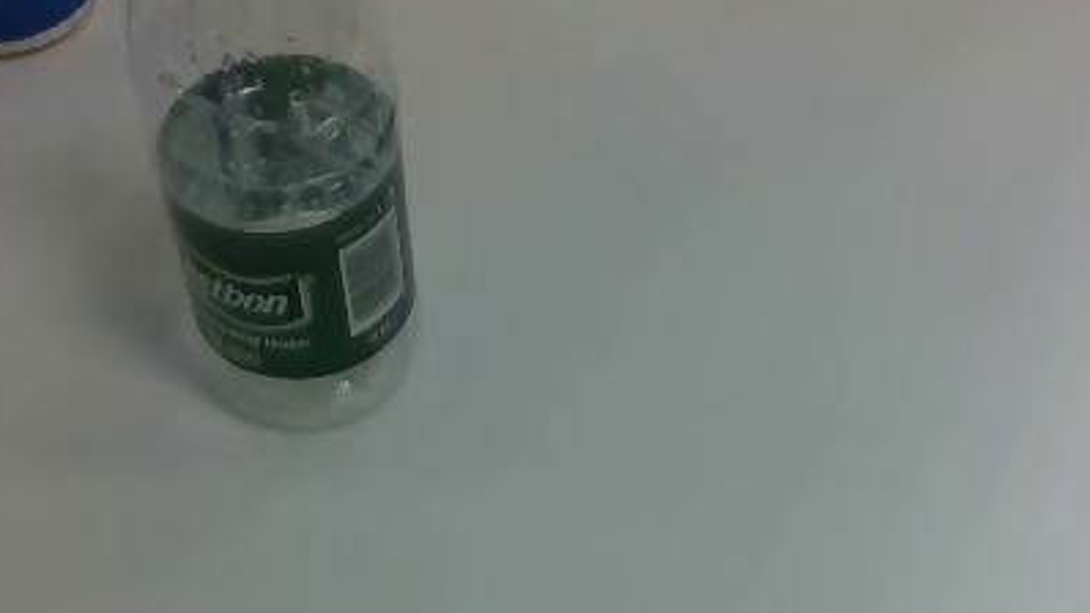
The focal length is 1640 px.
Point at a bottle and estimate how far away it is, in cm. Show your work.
Location: (261, 72)
Opposite edges: (158, 160), (395, 104)
Size in the image = sqrt((395 - 158)^2 + (160 - 104)^2) = 244 px
True size: about 5.6 cm
Distance = focal length * true size / size in the image = 1640 * 5.6 / 244 = 37.6 cm
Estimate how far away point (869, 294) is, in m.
0.486
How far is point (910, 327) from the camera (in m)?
0.478
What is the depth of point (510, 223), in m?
0.500
